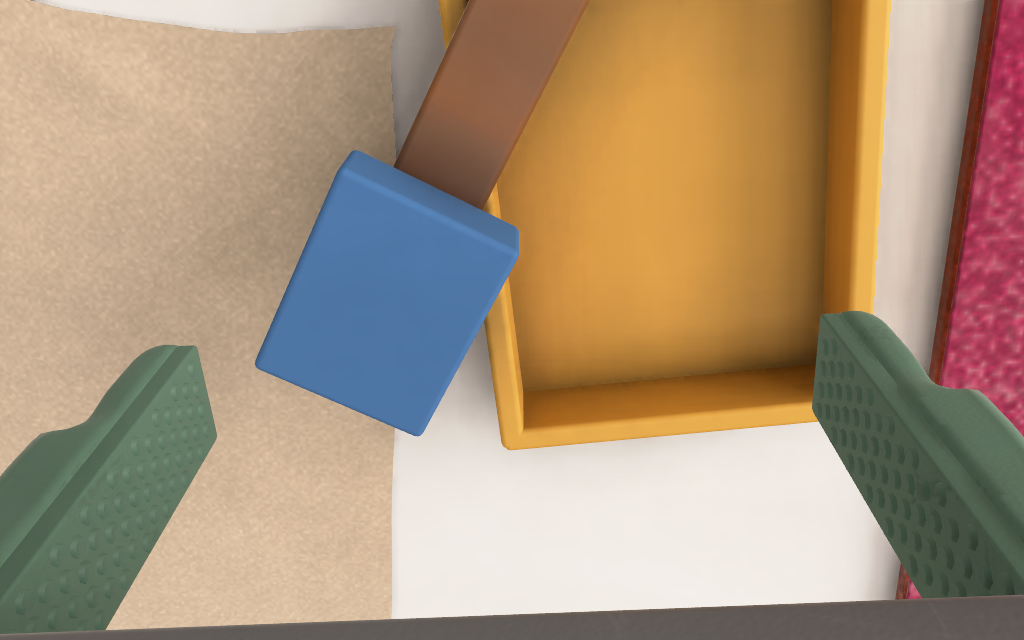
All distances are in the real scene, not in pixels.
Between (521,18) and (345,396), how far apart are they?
114mm

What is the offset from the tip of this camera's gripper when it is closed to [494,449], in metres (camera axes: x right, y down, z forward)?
(-0.006, 0.039, 0.177)

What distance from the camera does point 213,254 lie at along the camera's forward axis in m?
0.308

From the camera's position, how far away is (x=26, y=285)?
0.314 meters

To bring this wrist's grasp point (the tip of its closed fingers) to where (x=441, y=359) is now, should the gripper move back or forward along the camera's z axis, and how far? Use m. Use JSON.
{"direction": "forward", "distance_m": 0.085}

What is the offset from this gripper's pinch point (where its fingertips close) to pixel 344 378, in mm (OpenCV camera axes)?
(-46, 6, 88)

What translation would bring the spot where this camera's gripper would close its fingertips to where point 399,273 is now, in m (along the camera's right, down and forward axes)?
(-0.029, -0.023, 0.074)

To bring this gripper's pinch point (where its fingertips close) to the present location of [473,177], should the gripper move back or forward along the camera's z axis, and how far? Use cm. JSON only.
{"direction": "forward", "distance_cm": 8.6}

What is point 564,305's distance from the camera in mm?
309

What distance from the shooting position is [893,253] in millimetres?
306

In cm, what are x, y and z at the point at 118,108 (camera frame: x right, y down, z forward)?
(-12.6, -6.8, 28.6)

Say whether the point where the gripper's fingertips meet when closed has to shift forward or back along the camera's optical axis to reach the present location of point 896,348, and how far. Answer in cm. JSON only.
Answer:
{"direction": "back", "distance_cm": 2.1}

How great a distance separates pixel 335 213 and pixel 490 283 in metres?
0.044

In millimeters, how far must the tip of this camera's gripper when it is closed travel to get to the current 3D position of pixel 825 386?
56

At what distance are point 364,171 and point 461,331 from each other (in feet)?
0.164

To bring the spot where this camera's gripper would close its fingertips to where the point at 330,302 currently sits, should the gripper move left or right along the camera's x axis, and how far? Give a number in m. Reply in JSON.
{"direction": "left", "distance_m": 0.048}

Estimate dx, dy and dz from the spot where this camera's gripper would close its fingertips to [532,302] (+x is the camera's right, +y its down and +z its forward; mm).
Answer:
(8, -16, 145)

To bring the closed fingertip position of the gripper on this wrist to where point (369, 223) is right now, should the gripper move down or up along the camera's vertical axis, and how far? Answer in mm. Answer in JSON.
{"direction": "up", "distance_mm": 36}

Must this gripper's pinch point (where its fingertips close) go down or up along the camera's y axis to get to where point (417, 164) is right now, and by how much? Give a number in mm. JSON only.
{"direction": "up", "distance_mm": 54}

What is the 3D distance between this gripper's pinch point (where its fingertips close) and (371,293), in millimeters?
87
